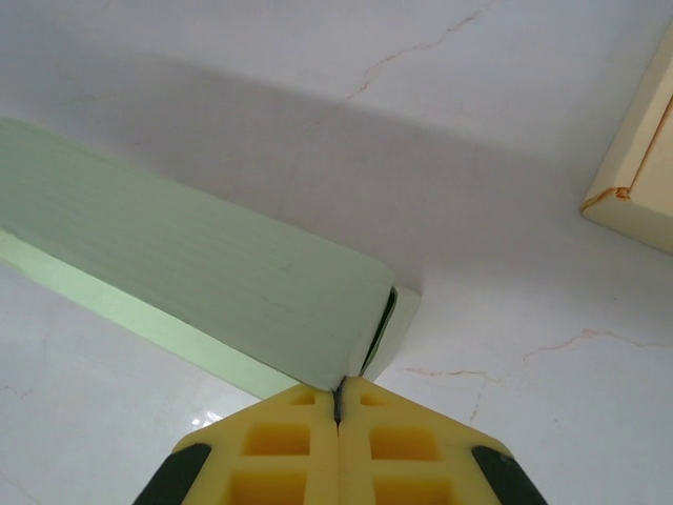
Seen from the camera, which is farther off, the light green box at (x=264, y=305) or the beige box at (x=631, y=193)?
My answer is the beige box.

